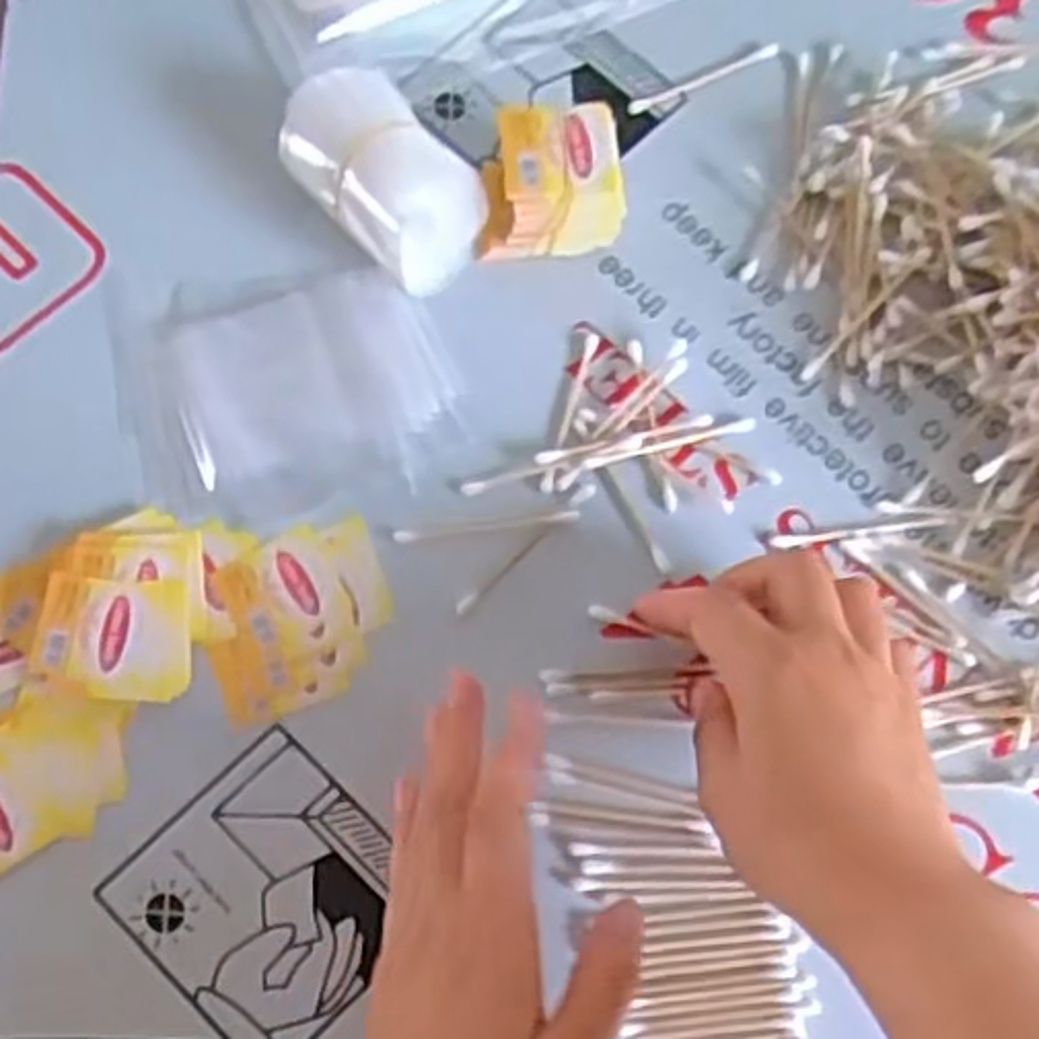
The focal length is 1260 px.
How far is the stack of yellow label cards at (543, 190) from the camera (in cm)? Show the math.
Edges: (547, 105), (547, 258)
Actual span ≈ 6.1 cm
Span in the image = 258 − 105 = 153 px
Distance = focal length × actual span / span in the image = 1260 × 6.1 / 153 = 50.2 cm
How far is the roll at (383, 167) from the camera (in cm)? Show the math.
Edges: (298, 85), (469, 263)
Actual span ≈ 9.9 cm
Span in the image = √((469 − 298)² + (263 − 85)²) = 247 px
Distance = focal length × actual span / span in the image = 1260 × 9.9 / 247 = 50.5 cm
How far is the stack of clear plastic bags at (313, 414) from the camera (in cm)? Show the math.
Edges: (122, 394), (464, 394)
Actual span ≈ 13.6 cm
Span in the image = 464 − 122 = 342 px
Distance = focal length × actual span / span in the image = 1260 × 13.6 / 342 = 50.1 cm
